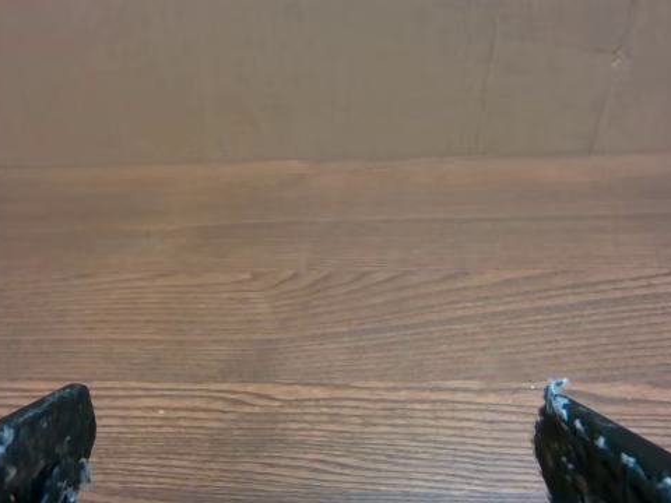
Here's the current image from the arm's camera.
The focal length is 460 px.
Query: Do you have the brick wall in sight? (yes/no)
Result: No.
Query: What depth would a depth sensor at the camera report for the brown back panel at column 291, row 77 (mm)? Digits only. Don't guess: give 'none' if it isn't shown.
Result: 560
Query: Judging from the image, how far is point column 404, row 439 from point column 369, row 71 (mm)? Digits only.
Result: 440
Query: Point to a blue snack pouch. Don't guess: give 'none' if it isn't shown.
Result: none
